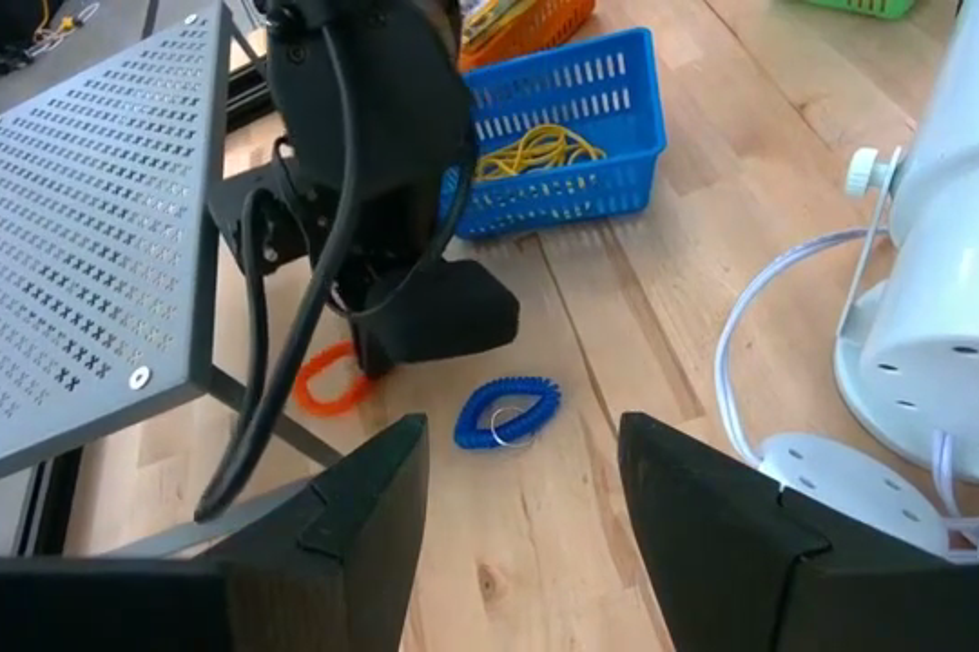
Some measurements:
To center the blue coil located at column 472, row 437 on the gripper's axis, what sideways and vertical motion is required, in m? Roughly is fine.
left by 0.01, down by 0.10
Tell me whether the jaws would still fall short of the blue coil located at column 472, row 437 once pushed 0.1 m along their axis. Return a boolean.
true
